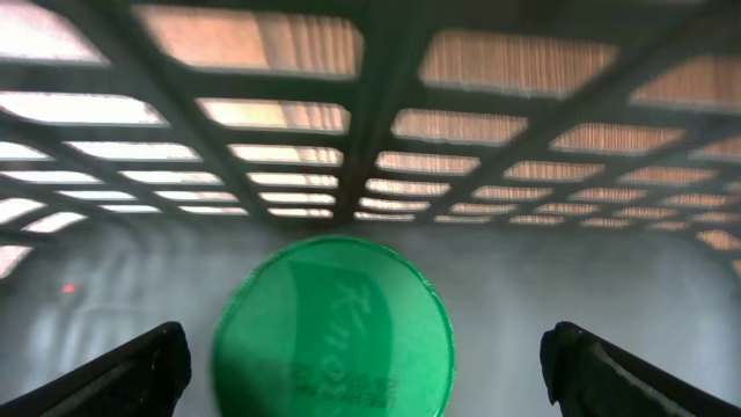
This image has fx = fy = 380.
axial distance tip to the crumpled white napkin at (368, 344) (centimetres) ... not found
round green lid pixel ... (334, 330)
